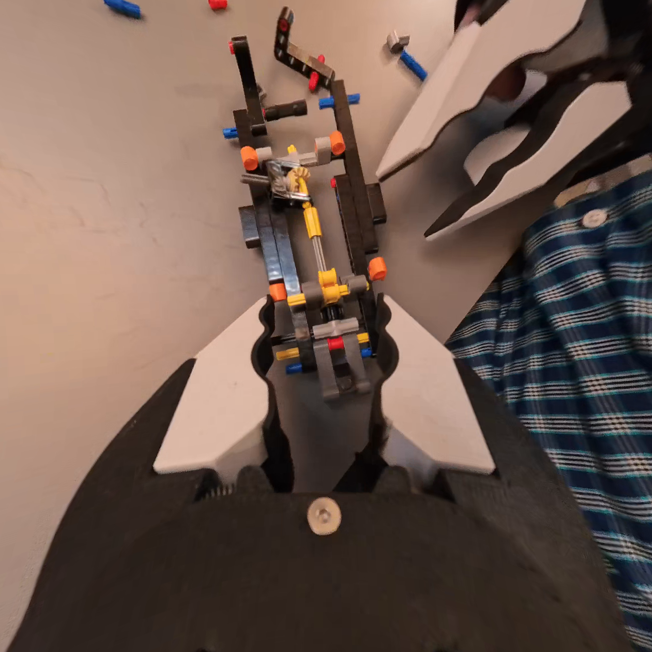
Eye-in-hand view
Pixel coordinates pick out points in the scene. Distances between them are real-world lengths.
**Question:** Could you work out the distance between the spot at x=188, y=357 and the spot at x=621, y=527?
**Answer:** about 24.4 centimetres

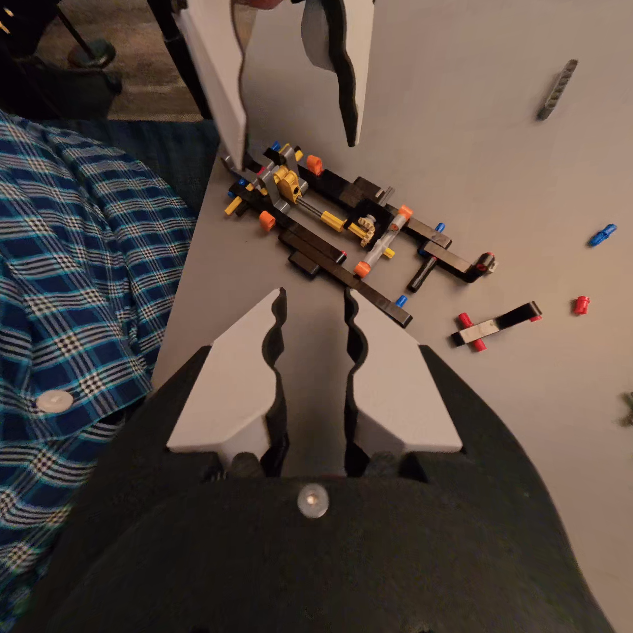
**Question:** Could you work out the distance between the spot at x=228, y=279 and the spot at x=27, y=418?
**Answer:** about 11.7 centimetres

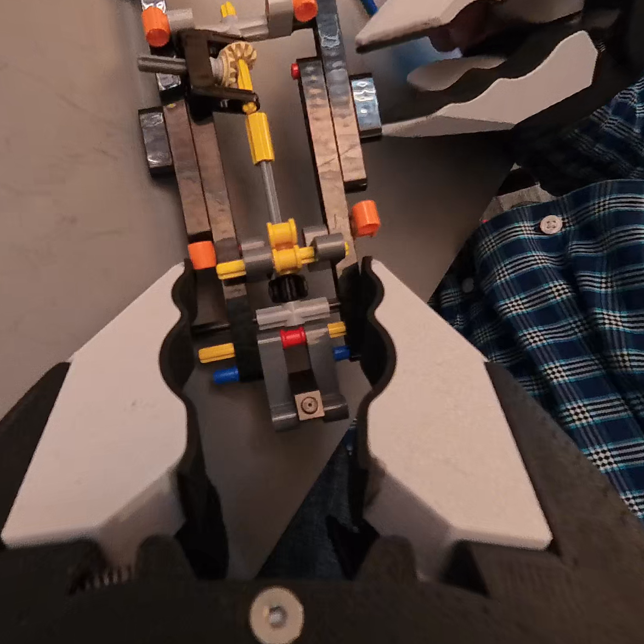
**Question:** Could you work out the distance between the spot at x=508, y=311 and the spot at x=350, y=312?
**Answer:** about 12.2 centimetres

